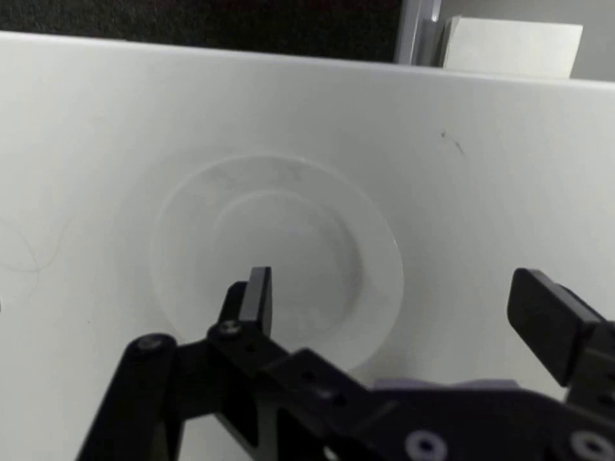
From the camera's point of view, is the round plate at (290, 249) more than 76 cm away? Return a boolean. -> False
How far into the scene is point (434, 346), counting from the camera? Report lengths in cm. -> 34 cm.
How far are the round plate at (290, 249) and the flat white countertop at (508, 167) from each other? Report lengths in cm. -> 16 cm.
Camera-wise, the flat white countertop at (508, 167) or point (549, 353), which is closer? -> Point (549, 353).
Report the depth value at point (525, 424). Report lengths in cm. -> 8 cm.
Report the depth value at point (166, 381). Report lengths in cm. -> 9 cm.
